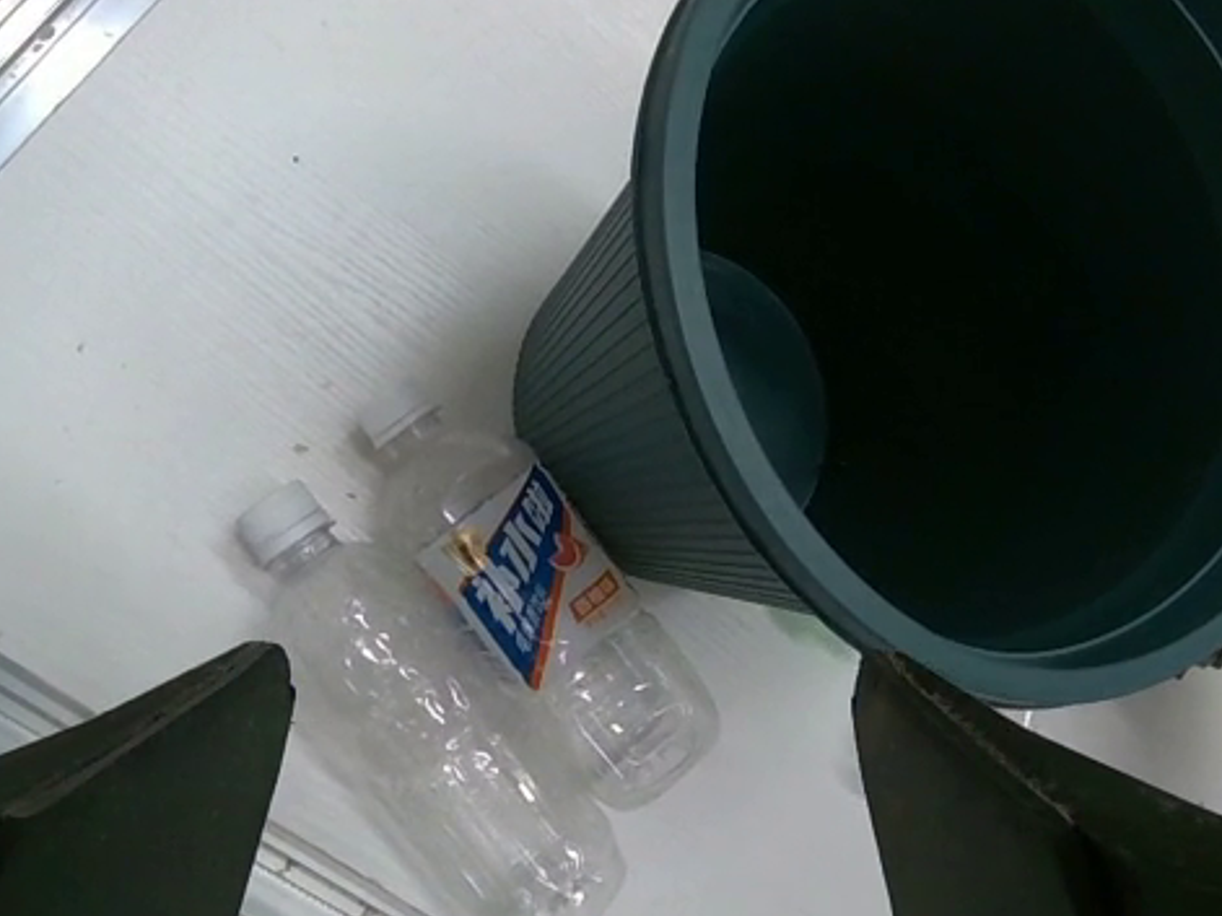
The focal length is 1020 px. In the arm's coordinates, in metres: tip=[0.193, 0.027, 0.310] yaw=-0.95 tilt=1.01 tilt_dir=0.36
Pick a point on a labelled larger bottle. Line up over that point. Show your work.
Labelled larger bottle: at (546, 603)
Where the gripper would land: (338, 642)
Offset right in the picture ≈ 0.076 m
Offset up in the picture ≈ 0.016 m
Picture right, in the arm's axes = (cos(yaw), sin(yaw)) = (cos(-0.95), sin(-0.95)) = (0.582, -0.813)
Picture up, in the arm's axes = (-sin(yaw), cos(yaw)) = (0.813, 0.582)
Move = offset right * picture right + offset up * picture up = 0.076 * (0.582, -0.813) + 0.016 * (0.813, 0.582) = (0.057, -0.052) m
Goal = tip + move = (0.193, 0.027) + (0.057, -0.052) = (0.250, -0.025) m
Length of the move = sqrt(0.057^2 + (-0.052)^2) = 0.077 m
Lined up to begin with (within 0.02 m)? 0.077 >= 0.02, so no
